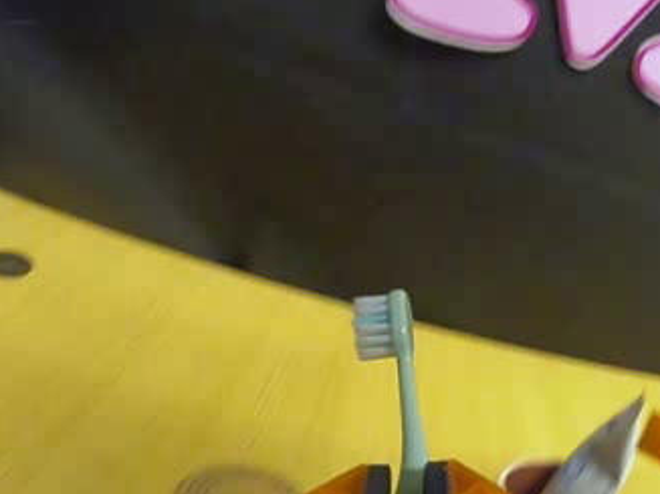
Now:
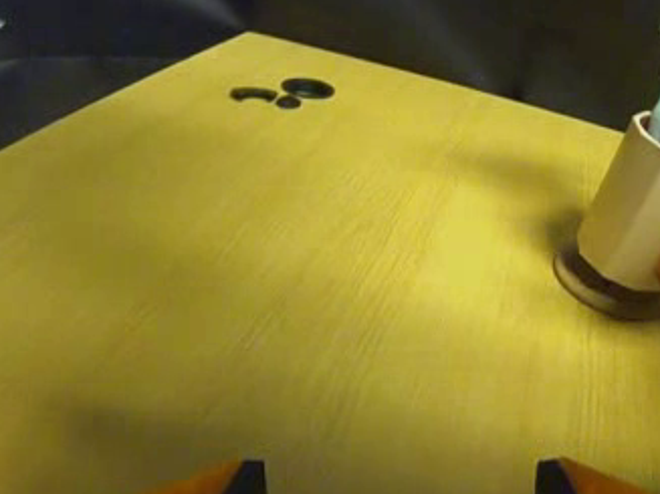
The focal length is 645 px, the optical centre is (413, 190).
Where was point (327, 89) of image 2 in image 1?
[26, 266]
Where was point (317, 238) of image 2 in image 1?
out of view
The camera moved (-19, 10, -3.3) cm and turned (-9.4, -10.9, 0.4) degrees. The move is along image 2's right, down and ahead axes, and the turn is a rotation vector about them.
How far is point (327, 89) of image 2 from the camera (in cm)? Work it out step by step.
Match in image 1: (26, 266)
Lens distortion: too large to triangulate
Estimated depth ≈ 64.4 cm
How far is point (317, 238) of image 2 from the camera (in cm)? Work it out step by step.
Match in image 1: out of view, so can't triangulate
Estimated depth ≈ 41.1 cm
